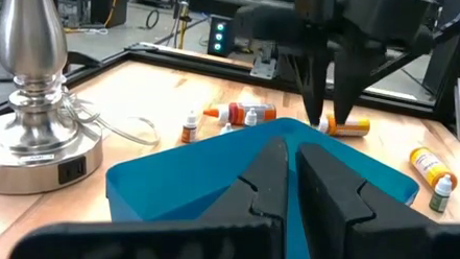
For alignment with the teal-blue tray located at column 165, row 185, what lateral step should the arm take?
10.9 centimeters left.
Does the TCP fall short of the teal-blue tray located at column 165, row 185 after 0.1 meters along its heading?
yes
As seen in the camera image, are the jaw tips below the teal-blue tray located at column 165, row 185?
No.
